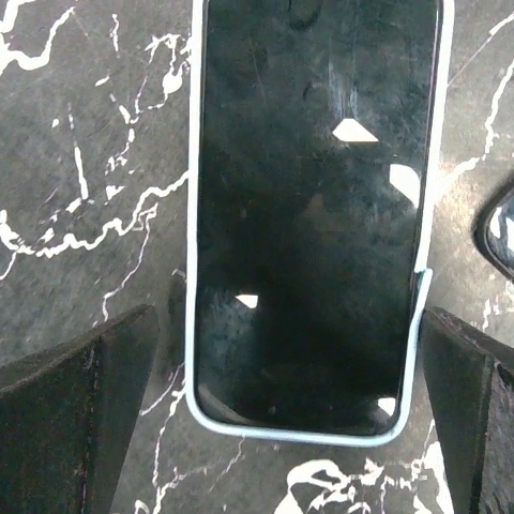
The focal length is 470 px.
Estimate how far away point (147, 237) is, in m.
0.161
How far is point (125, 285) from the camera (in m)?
0.165
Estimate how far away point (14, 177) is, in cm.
16.1
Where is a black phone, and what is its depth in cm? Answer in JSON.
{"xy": [317, 111], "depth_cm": 13.8}
